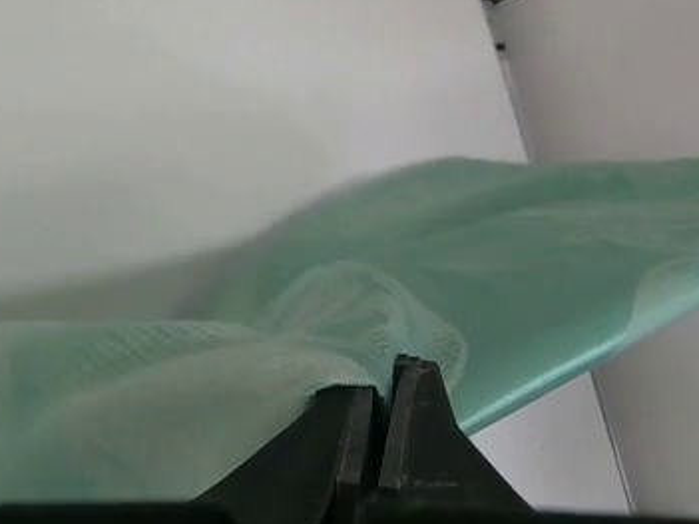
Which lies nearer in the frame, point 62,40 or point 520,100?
point 62,40

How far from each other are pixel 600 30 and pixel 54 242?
62.7 cm

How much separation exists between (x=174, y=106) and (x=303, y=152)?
11.3cm

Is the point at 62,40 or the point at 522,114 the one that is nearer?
the point at 62,40

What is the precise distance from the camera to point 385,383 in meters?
0.13

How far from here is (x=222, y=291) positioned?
535 mm

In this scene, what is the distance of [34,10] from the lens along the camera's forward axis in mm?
489

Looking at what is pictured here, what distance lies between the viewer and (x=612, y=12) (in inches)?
32.47

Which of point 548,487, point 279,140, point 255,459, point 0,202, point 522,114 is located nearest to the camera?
point 255,459

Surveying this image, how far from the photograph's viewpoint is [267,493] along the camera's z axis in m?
0.08

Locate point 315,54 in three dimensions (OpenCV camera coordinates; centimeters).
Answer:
(-2.6, -16.9, 64.9)

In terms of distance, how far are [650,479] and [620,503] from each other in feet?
0.29

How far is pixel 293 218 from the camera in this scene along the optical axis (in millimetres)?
595

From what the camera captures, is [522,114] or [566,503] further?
[522,114]

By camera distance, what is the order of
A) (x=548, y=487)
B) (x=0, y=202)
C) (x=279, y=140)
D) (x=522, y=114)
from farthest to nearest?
(x=522, y=114), (x=548, y=487), (x=279, y=140), (x=0, y=202)

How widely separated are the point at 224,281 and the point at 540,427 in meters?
0.39

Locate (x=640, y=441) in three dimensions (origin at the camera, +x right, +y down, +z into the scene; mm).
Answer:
(353, 217, 915)

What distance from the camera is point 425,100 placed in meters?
0.74

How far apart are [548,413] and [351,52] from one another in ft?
1.33

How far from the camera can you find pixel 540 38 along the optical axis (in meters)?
0.89

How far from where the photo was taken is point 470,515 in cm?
3.3

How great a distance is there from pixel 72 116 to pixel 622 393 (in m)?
0.70

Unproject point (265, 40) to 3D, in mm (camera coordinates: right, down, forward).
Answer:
(-63, -170, 614)
